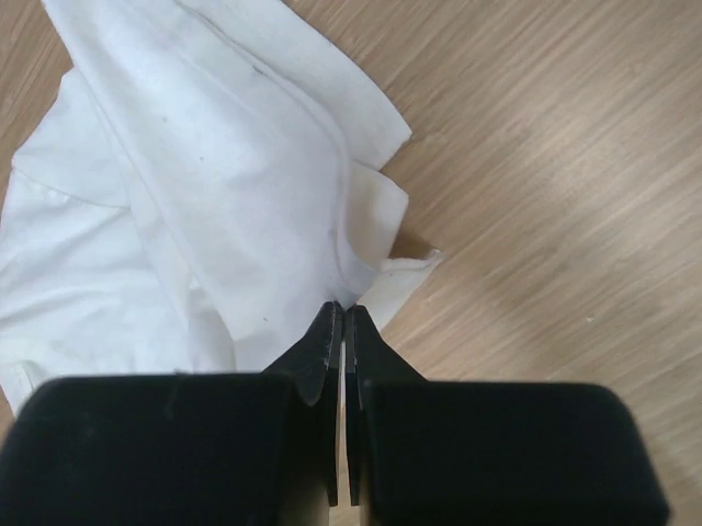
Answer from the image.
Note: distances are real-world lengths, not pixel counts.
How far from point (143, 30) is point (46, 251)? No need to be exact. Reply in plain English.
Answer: Point (46, 251) and point (143, 30) sit about 18 centimeters from each other.
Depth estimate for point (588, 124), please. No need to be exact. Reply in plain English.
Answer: Along the camera's viewing axis, point (588, 124) is 22 centimeters out.
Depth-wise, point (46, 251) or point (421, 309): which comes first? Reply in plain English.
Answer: Measured from the camera, the closer of point (46, 251) and point (421, 309) is point (421, 309).
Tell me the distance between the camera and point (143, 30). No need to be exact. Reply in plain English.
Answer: The camera sees point (143, 30) at a depth of 24 centimeters.
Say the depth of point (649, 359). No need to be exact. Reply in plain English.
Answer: The camera's distance to point (649, 359) comes out to 25 centimeters.
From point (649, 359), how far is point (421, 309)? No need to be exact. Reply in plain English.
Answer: The Euclidean distance from point (649, 359) to point (421, 309) measures 14 centimeters.
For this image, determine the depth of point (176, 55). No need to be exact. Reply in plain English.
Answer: The camera sees point (176, 55) at a depth of 24 centimeters.
